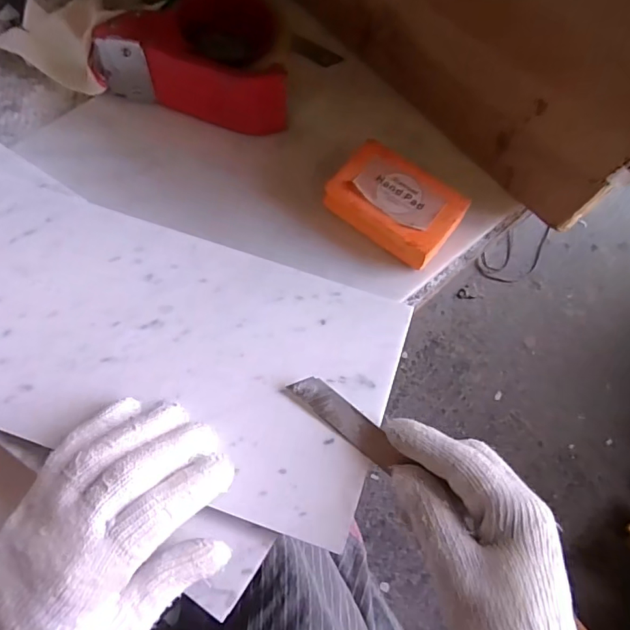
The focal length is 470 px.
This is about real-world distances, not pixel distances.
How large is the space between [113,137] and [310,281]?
229 mm

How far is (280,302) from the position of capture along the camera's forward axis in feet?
0.987

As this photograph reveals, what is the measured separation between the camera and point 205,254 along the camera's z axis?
0.311 m

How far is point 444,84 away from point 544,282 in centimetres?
103.2

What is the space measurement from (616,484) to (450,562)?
1.067 m

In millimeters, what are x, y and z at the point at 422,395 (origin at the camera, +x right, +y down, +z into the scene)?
(264, 198, 1162)

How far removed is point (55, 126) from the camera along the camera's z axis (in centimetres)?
40.5

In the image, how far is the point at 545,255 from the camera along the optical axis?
127.1 cm

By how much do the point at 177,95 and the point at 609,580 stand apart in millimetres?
1295

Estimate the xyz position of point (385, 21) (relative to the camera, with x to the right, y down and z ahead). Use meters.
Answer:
(0.053, -0.222, 0.357)

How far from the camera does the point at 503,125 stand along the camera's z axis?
1.159 feet

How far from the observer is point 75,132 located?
0.400m

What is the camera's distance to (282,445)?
0.276 m

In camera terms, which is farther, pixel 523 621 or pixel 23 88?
pixel 23 88

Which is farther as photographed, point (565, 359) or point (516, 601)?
point (565, 359)

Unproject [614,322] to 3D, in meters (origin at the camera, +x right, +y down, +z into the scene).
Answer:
(0.759, 0.019, 1.199)

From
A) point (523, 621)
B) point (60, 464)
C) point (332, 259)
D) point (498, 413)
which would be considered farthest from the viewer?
point (498, 413)

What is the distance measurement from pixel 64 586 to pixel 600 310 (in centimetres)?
132.8

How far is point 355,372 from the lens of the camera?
291mm

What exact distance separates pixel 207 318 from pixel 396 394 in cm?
93.0

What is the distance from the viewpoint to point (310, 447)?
27.6 cm

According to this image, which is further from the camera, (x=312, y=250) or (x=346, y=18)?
(x=346, y=18)

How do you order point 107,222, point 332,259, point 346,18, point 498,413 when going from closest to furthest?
point 107,222, point 332,259, point 346,18, point 498,413
